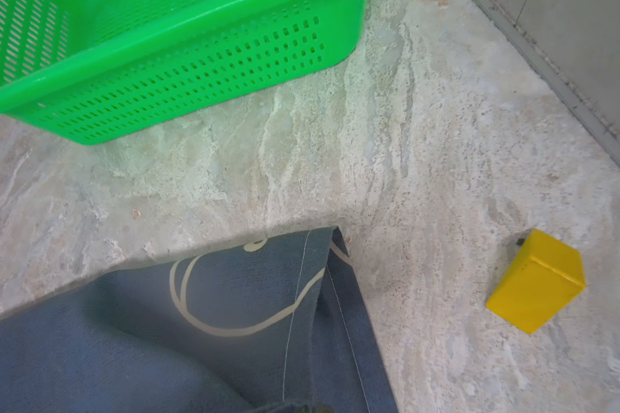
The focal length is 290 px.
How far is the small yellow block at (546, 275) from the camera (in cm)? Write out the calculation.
Real span ≈ 5.6 cm
Edges: (516, 326), (566, 244)
Span in pixels = √((566 - 516)² + (326 - 244)²) = 96 px
Distance from the camera = focal length · real span / span in pixels = 290 · 5.6 / 96 = 16.9 cm
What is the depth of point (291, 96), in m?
0.26
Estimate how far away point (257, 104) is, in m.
0.27
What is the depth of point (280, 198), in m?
0.24
